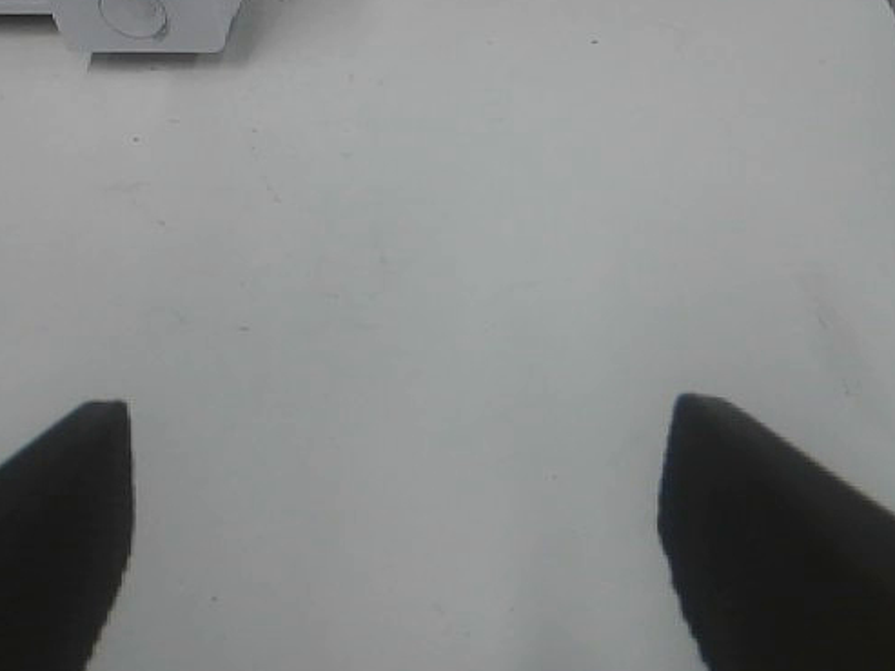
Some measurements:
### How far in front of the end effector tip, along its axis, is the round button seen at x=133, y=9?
41.5 cm.

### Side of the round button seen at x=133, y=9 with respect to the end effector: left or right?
Left.

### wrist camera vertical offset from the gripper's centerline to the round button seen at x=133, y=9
0.5 cm up.

